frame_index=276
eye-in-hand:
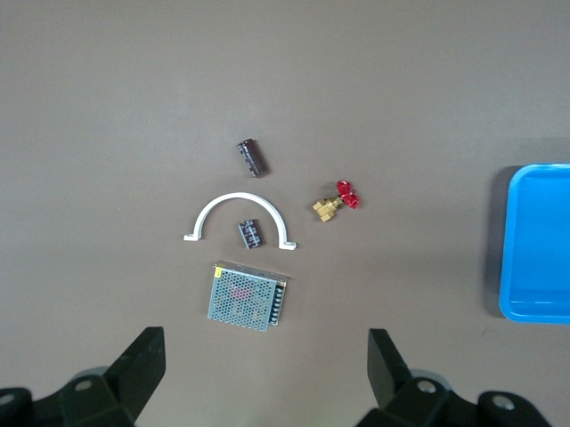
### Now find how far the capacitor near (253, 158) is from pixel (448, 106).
They're about 33.4 centimeters apart.

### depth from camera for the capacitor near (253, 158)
It's about 58.7 centimeters away.

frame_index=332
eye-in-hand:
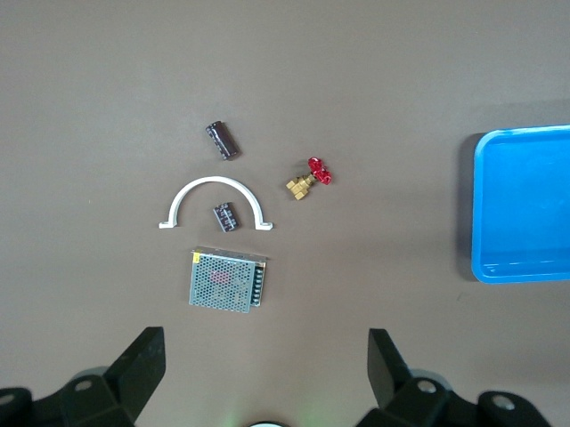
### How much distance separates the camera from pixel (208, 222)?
It's about 62.9 centimeters away.

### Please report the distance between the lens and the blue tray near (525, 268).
Somewhere near 60.7 centimeters.

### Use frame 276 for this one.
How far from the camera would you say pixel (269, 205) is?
Estimated at 59.5 centimeters.

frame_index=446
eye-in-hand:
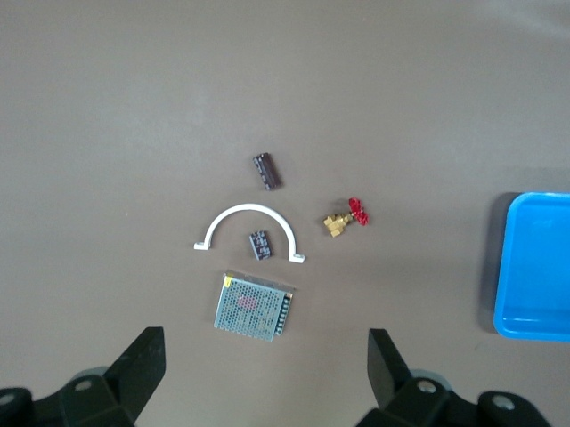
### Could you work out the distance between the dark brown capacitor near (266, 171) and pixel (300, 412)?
The distance is about 48.0 centimeters.

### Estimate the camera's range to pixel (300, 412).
Somewhere near 68.3 centimeters.

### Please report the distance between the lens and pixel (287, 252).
Roughly 64.0 centimeters.

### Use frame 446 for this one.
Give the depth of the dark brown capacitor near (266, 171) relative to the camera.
The camera is 60.0 centimeters from the dark brown capacitor near (266, 171).

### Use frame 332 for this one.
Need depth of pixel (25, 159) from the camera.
61.9 centimeters from the camera.

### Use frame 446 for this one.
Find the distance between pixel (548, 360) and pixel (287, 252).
That's roughly 53.5 centimeters.

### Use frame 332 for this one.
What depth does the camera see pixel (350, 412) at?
Roughly 69.0 centimeters from the viewpoint.

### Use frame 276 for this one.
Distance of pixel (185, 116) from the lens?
I'd estimate 60.7 centimeters.

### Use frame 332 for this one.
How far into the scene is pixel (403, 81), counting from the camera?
57.3 centimeters or so.

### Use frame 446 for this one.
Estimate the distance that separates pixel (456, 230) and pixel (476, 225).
About 3.6 centimeters.

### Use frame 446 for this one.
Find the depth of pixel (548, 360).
I'd say 64.9 centimeters.

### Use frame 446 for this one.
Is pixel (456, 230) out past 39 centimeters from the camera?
Yes

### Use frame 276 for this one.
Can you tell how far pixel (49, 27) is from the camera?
Its depth is about 60.6 centimeters.

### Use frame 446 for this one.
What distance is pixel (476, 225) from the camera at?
62.0 centimeters or so.

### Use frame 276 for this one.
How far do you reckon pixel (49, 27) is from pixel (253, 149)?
I'd say 42.2 centimeters.

